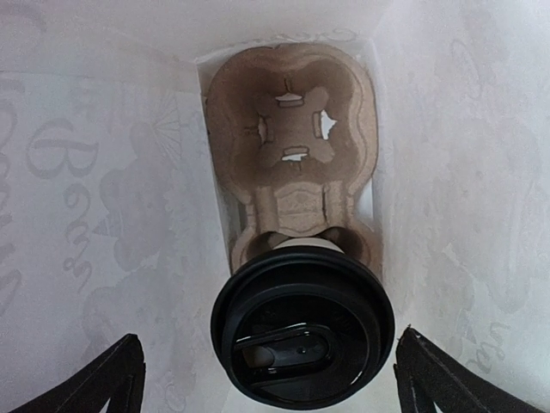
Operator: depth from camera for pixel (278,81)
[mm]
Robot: 216 mm.
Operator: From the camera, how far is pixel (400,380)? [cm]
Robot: 8.7 cm.
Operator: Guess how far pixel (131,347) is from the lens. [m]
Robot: 0.086 m.
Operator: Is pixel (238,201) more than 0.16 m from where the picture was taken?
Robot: Yes.
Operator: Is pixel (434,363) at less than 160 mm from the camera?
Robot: Yes.
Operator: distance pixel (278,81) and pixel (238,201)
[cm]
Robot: 10.1 cm.
